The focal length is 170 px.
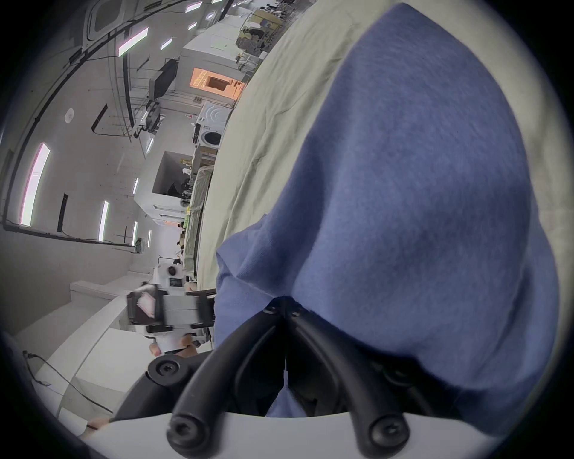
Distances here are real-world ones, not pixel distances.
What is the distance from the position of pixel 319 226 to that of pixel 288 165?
0.315 ft

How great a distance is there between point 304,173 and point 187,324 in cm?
20.2

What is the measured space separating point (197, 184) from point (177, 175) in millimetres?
5834

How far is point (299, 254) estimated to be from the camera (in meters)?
0.10

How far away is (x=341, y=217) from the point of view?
8.2cm

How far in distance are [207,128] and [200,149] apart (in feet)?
2.35

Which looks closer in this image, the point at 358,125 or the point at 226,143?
the point at 358,125

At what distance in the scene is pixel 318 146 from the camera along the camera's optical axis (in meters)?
0.09

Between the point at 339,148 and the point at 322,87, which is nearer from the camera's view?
the point at 339,148

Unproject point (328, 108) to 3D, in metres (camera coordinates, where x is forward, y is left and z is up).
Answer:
(0.088, -0.027, 0.077)

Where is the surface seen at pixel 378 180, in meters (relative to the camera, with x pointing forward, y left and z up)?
(0.068, -0.042, 0.022)

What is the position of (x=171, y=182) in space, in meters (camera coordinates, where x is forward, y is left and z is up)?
(5.960, 4.893, 2.019)

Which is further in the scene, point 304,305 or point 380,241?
point 304,305

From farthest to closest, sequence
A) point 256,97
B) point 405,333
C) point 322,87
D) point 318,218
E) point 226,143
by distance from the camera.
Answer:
point 226,143 > point 256,97 > point 322,87 > point 318,218 > point 405,333

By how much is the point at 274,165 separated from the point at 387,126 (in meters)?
0.14

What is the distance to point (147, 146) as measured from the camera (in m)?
4.80

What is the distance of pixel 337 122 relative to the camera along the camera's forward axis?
0.09 metres

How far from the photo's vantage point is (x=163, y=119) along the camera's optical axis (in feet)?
16.07

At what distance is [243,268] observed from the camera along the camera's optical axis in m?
0.12

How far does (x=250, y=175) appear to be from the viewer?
0.25m

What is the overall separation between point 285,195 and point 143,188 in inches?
304.11

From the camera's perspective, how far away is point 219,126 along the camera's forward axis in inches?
89.73

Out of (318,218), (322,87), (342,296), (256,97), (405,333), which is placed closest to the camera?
(405,333)
